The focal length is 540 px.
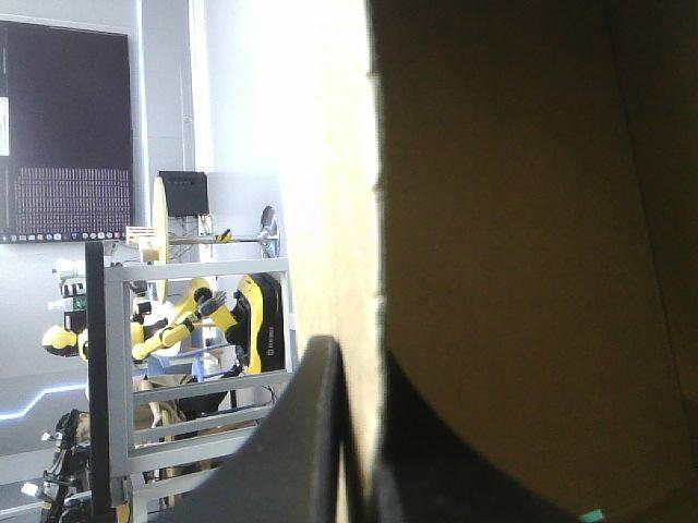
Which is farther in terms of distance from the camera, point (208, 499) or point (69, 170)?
point (69, 170)

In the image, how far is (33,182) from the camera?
4.071m

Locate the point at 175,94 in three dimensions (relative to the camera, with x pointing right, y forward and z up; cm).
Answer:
(-139.2, 445.6, 115.7)

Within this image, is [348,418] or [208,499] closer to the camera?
[208,499]

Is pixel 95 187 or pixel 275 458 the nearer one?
pixel 275 458

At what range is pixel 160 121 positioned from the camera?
14.380ft

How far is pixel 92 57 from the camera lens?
4.316 m

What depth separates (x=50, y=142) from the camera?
163.19 inches

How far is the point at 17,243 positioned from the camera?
13.078ft

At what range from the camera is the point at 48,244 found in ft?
13.298

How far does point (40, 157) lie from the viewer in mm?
4109

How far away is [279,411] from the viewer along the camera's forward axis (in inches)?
3.38

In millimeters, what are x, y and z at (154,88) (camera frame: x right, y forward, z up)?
(-1542, 4402, 1186)

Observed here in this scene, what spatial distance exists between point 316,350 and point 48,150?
465.2 centimetres

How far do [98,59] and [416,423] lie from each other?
16.049 ft

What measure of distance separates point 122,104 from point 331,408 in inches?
186.58
